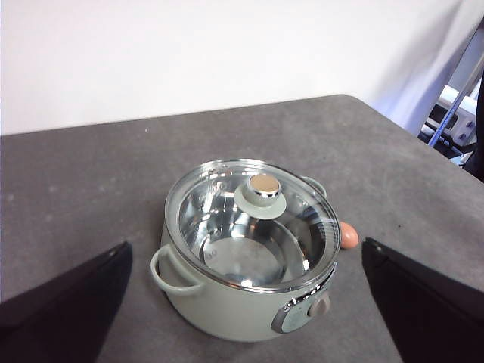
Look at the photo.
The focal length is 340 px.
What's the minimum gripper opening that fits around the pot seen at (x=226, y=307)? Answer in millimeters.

~220 mm.

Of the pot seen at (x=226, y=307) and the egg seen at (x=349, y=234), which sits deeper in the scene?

The egg.

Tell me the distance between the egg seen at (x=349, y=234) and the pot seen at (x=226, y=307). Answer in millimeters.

~309 mm.

